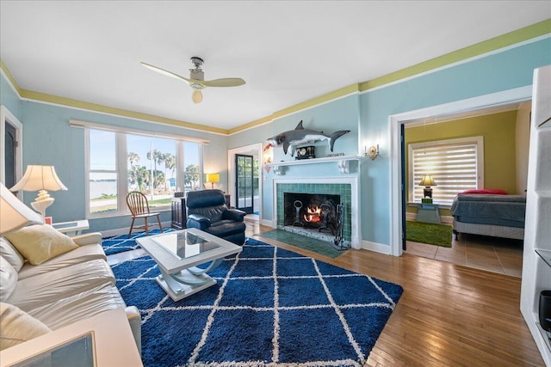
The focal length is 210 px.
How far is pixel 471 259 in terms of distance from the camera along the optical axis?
2.87 m

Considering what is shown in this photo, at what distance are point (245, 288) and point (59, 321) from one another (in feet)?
4.62

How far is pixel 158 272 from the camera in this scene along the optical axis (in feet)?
8.34

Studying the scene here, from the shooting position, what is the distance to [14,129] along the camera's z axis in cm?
324

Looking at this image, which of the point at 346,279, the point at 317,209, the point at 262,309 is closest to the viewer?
the point at 262,309

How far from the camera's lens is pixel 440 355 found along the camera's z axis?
1.39 meters

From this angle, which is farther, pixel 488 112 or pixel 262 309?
pixel 488 112

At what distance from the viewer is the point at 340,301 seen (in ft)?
6.45

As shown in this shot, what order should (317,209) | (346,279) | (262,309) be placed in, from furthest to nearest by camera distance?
(317,209), (346,279), (262,309)

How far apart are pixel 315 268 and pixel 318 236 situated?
122cm

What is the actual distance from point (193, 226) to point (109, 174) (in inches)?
100

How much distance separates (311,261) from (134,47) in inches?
131

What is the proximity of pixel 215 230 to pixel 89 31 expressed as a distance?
2602 millimetres

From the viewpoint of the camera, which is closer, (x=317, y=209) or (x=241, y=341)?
(x=241, y=341)

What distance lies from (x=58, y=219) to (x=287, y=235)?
163 inches

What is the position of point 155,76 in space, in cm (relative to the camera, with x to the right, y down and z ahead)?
(-170, -153, 298)

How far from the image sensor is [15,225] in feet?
2.28

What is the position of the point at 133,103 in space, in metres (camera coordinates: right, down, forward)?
(-2.72, -1.54, 4.04)

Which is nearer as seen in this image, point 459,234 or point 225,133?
point 459,234

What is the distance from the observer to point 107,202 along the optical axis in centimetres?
427

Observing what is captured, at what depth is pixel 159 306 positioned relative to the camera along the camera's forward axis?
75.0 inches

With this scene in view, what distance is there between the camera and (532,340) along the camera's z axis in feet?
4.90

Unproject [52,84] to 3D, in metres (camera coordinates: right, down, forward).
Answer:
(-3.45, -1.53, 3.25)
